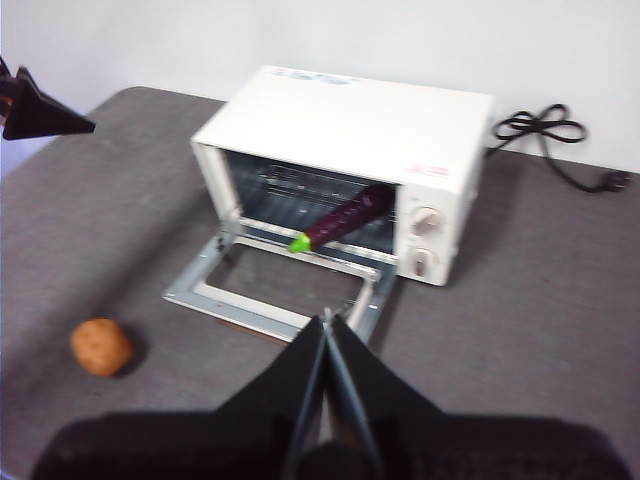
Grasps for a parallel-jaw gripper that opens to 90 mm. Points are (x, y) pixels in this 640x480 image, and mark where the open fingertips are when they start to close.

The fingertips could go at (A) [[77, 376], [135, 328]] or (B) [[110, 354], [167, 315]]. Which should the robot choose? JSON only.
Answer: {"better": "A", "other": "finger_hits_object"}

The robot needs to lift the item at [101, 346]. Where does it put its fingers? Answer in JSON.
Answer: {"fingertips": [[77, 373], [133, 328]]}

